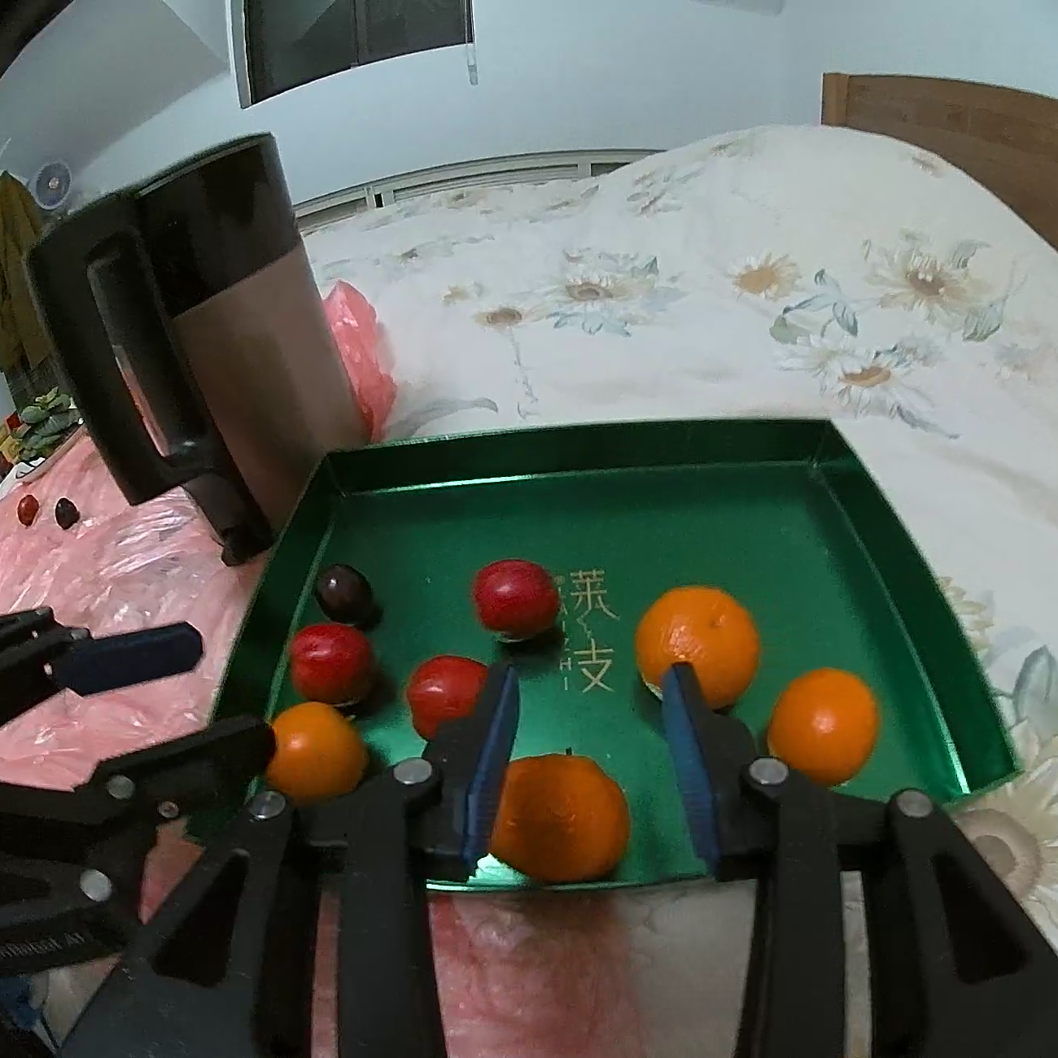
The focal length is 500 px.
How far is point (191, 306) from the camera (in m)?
0.162
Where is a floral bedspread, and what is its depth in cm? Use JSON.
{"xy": [922, 313], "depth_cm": 37.9}
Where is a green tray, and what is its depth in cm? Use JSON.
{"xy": [768, 512], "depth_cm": 25.5}
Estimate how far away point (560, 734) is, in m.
0.175
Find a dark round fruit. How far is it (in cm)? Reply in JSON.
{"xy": [343, 592], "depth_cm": 19.9}
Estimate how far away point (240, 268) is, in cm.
17.3
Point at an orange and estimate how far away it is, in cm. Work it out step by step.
Pixel: (701, 626)
Opposite edges: (637, 627), (758, 659)
Apparent size = √((758 - 637)² + (659 - 627)²) = 125 px
Physical size ≈ 4.4 cm
Distance from the camera = focal length × physical size / apparent size = 500 × 4.4 / 125 = 17.6 cm
